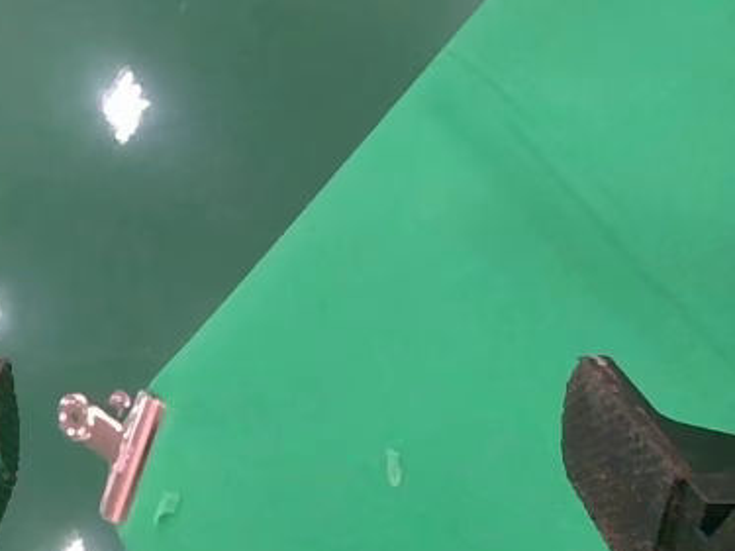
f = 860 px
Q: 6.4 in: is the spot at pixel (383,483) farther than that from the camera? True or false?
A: True.
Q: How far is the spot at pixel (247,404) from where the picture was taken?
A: 15.1 in.
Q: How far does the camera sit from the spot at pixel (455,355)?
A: 13.0 in.
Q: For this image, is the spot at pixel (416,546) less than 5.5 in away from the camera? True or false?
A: False.
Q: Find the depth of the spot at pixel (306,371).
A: 14.4 in.
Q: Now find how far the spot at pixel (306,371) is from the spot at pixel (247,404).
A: 1.5 in.
